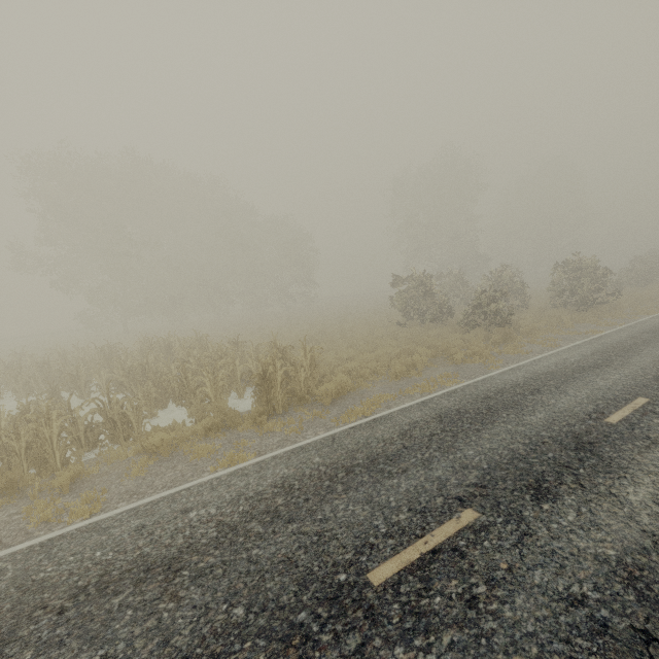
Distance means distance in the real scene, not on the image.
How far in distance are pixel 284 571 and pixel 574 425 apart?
236 inches

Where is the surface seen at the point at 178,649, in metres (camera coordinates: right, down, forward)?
(-1.43, 3.03, 3.12)

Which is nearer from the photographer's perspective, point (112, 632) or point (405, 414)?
point (112, 632)

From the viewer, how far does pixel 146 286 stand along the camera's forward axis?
111 feet

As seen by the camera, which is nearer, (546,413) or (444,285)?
(546,413)

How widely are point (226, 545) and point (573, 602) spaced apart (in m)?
3.91

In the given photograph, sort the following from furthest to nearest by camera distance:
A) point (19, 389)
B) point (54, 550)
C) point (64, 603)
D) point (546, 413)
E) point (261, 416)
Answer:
point (19, 389)
point (261, 416)
point (546, 413)
point (54, 550)
point (64, 603)

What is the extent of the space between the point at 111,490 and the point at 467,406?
7872mm

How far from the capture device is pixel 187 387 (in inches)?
416

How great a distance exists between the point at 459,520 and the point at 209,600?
3.14 meters

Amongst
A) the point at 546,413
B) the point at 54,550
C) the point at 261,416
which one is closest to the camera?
the point at 54,550

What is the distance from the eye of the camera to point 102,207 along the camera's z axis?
2838 centimetres

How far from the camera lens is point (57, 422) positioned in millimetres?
7758

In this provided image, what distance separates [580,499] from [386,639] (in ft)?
10.8

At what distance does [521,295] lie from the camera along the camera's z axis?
22.8 meters

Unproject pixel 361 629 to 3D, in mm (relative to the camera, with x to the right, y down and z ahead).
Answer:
(307, 2841, 3119)

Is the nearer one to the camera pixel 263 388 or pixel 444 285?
pixel 263 388

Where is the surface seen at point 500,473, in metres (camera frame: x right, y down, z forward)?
(2.72, 2.28, 5.23)
